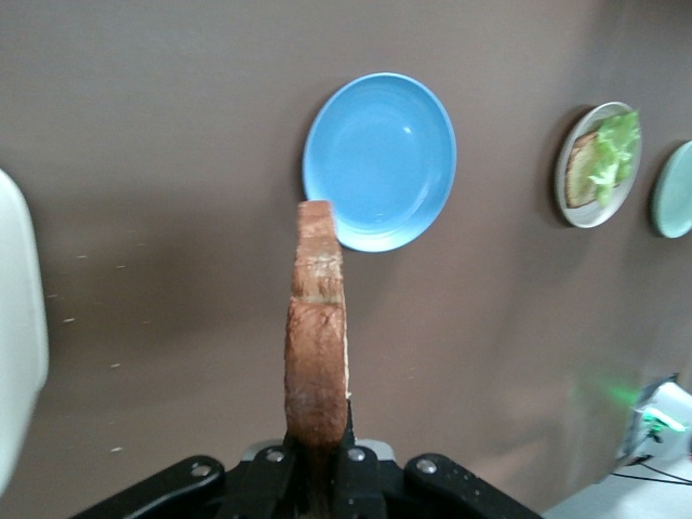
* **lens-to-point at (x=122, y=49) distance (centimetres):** 34.7
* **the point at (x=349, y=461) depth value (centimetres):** 11.4
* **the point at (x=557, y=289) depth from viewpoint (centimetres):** 74.6
